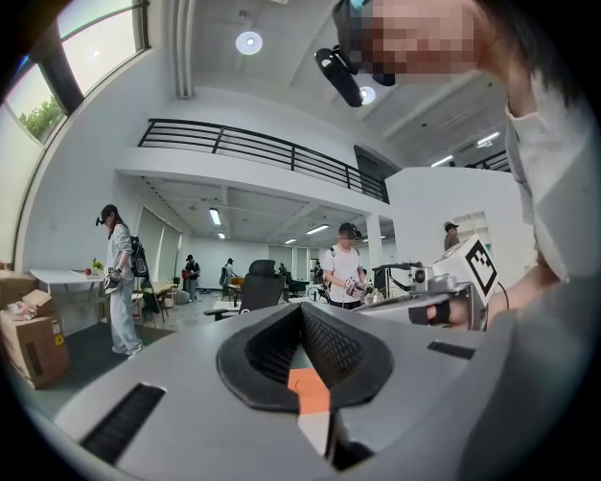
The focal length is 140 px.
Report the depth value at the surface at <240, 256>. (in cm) Estimated at 584.9 centimeters.
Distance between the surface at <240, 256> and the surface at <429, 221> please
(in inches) Somewhere around 257.1 inches.
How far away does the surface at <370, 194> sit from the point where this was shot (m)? It's roughly 3.988 meters from the lens.
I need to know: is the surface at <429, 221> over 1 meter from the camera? yes
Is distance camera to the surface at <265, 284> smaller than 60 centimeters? no
